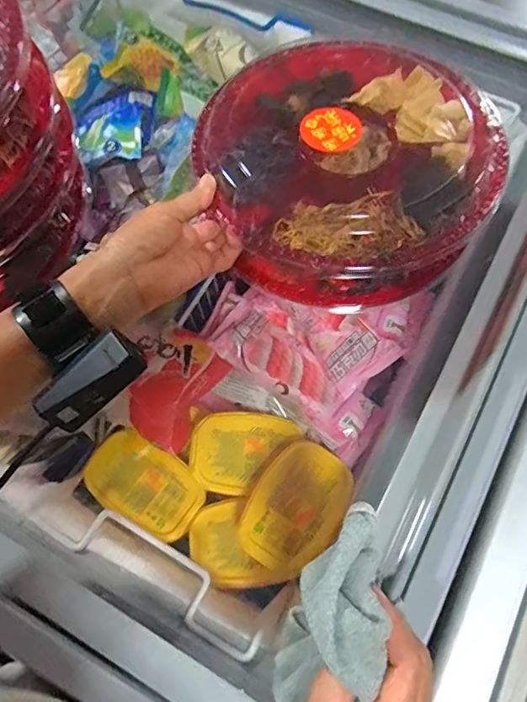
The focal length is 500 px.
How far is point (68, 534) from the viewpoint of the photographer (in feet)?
1.491

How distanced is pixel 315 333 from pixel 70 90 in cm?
48.1

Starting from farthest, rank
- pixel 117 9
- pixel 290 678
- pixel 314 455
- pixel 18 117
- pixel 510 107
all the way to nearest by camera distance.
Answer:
pixel 117 9
pixel 510 107
pixel 314 455
pixel 18 117
pixel 290 678

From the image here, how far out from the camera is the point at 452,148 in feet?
1.383

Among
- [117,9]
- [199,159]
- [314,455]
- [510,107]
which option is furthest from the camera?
[117,9]

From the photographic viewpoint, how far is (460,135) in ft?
1.408

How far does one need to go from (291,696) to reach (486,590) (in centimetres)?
19.0

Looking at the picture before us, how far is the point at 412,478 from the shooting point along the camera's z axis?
40.8cm

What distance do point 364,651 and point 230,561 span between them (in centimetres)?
25.1

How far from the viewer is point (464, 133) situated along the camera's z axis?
430 mm

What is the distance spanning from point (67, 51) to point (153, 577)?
71.6 centimetres

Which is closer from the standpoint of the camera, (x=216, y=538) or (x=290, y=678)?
(x=290, y=678)

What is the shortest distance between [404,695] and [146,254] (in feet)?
1.022

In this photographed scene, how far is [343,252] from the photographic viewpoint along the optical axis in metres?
0.399

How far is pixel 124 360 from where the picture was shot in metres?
0.307

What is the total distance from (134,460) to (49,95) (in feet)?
1.163

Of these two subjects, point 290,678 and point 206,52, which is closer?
point 290,678

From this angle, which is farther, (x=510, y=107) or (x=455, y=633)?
(x=510, y=107)

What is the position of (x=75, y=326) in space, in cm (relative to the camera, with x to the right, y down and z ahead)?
(-12.4, -1.6, 33.0)

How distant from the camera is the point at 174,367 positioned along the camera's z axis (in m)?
0.525

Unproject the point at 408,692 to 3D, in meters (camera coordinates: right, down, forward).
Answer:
(0.081, 0.191, 0.280)

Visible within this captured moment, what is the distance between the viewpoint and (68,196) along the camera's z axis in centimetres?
47.9

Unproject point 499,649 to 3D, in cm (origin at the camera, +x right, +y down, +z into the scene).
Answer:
(19.1, 24.2, 40.7)
